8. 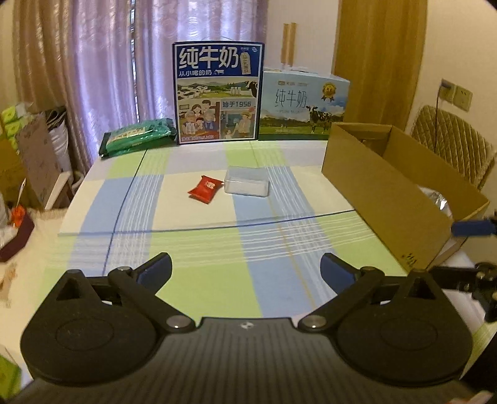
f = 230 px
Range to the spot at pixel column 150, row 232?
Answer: 14.2 inches
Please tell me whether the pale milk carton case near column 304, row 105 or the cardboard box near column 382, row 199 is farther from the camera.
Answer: the pale milk carton case
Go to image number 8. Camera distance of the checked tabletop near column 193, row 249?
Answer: 13.4 inches
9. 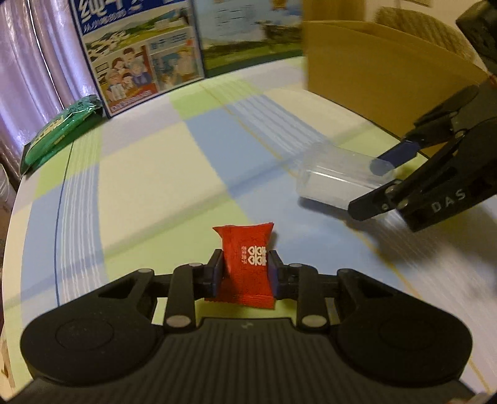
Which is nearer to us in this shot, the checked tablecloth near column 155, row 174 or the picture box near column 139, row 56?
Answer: the checked tablecloth
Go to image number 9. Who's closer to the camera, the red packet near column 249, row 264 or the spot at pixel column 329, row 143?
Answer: the red packet near column 249, row 264
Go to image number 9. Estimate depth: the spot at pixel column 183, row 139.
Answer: 11.9 inches
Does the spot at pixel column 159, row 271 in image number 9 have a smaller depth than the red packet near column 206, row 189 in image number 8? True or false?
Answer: true
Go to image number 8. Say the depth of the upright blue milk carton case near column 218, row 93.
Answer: 21.4 inches
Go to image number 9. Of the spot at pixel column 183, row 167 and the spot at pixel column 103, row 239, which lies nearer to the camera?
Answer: the spot at pixel column 103, row 239
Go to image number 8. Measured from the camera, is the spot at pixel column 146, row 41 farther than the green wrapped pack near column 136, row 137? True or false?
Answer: true
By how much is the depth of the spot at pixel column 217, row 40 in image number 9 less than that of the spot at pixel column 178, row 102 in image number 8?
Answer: 5.3 inches
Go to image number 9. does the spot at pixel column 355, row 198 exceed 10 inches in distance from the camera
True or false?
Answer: false
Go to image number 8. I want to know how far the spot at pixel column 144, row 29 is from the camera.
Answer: 40.6 inches
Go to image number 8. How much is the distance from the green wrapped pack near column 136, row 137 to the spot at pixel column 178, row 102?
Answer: 5.6 inches
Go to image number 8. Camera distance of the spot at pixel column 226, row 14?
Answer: 43.1 inches
